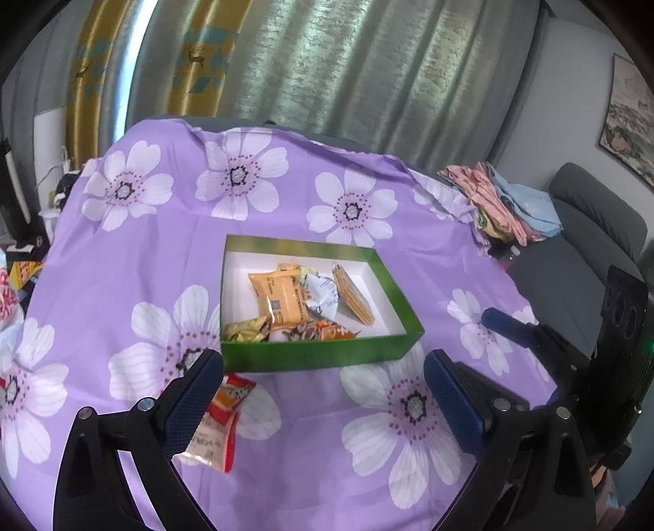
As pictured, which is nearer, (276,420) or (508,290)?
(276,420)

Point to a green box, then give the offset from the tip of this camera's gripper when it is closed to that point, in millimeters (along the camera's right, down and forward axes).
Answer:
[318, 355], offset (-7, 55, 158)

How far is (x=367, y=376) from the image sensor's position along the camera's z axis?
12.85 inches

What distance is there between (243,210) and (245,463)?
517 mm

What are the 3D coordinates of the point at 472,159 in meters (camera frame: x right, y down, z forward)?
(0.832, -0.674, 1.128)

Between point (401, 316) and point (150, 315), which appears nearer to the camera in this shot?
point (150, 315)

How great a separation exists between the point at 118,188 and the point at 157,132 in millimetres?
158

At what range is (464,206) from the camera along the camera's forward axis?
0.682m

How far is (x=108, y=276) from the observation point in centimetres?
28.9

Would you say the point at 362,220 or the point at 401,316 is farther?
the point at 362,220

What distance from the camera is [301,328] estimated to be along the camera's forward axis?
306mm

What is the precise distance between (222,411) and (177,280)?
0.228 meters

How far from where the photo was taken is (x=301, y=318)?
342 millimetres

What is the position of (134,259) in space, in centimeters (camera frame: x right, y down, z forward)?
(-31.4, -3.3, 32.9)

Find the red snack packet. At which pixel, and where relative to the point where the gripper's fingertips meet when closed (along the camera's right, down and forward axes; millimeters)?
(220,425), offset (-109, 118, 84)

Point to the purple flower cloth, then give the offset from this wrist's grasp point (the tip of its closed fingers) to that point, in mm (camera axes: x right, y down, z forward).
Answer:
[134,261], offset (-311, -65, 196)

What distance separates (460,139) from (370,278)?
112.8cm

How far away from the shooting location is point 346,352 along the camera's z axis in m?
0.301

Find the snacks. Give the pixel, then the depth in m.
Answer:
(299,303), 0.348 m

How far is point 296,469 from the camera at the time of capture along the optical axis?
0.208 metres

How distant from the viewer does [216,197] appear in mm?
522
